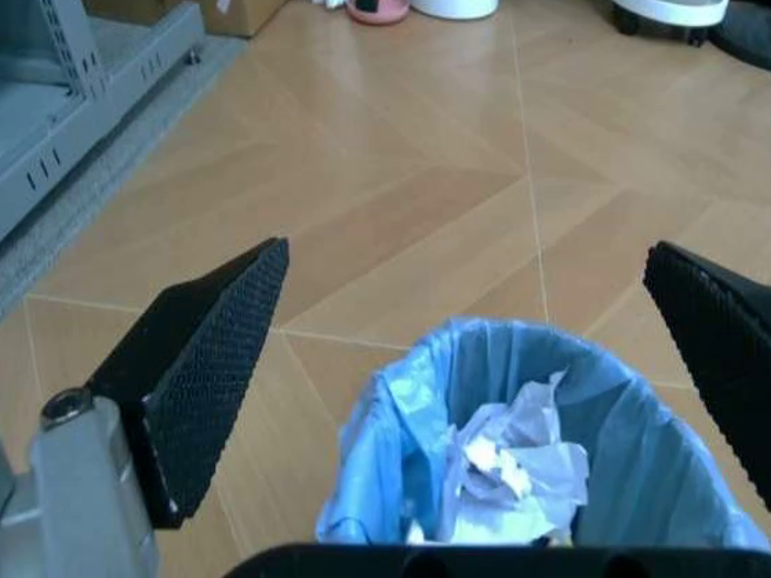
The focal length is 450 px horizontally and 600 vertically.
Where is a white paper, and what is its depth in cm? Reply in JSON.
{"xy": [515, 484], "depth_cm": 30.4}
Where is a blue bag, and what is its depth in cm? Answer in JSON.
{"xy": [657, 487], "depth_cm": 30.9}
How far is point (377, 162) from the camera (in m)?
0.966
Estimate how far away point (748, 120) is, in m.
1.190
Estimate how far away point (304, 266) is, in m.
0.764
